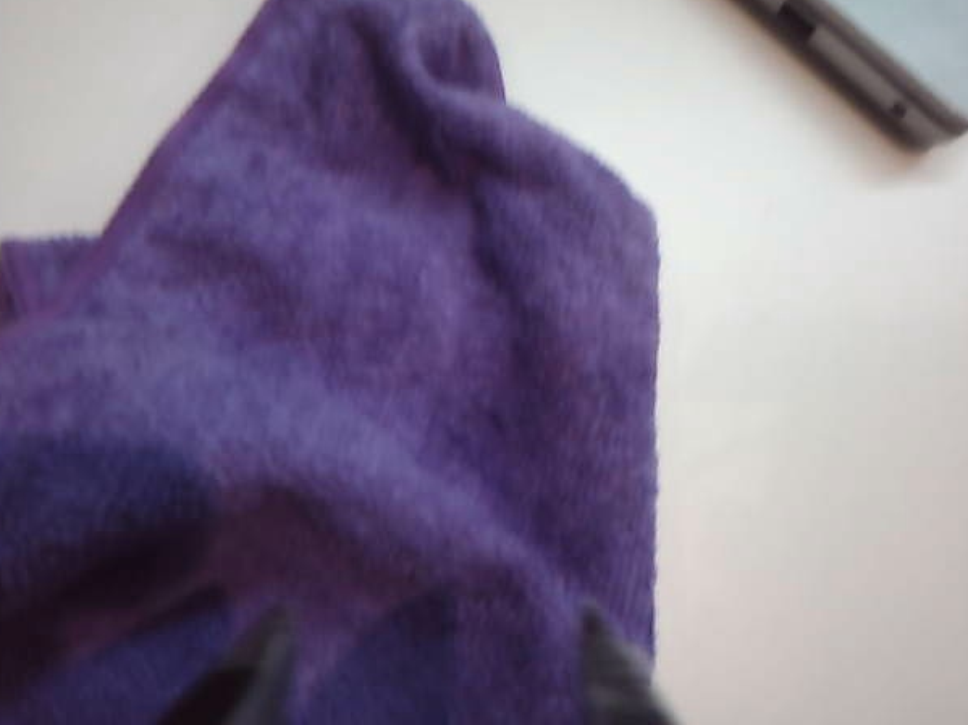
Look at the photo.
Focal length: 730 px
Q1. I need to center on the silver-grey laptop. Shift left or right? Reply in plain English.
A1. Hmm, right.

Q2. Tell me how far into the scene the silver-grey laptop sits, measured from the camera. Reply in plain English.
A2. That's 0.238 meters.

